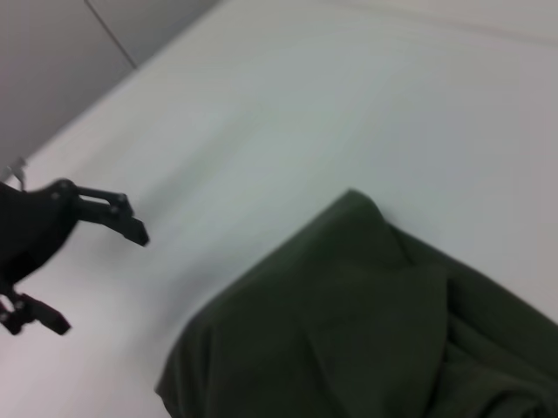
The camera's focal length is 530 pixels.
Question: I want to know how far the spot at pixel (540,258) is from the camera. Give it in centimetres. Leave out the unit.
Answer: 36.3

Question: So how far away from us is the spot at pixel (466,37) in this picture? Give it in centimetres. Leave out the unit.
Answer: 54.2

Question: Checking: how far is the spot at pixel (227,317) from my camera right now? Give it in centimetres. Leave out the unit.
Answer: 38.3

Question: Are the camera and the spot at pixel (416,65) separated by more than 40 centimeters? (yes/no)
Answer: Yes

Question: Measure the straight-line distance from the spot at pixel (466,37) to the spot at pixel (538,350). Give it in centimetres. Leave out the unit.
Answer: 34.3

